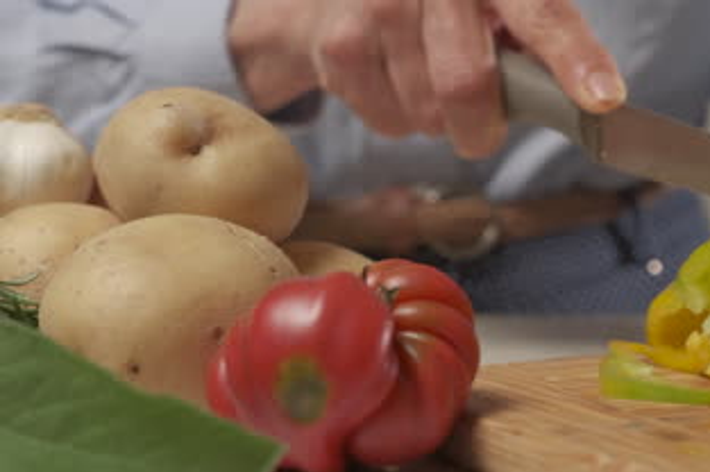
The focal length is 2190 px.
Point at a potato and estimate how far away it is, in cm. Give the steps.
Pixel: (159, 298)
Edge pixels: (46, 334), (286, 257)
Size in pixels = sqrt((286 - 46)**2 + (334 - 257)**2) = 252 px
Actual size ~ 8.0 cm
Depth = focal length * actual size / size in pixels = 2190 * 8.0 / 252 = 69.5 cm
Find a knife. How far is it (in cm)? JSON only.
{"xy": [690, 155], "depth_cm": 79.8}
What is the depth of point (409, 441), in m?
0.682
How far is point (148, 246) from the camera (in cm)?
70.0
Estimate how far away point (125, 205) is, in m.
0.767
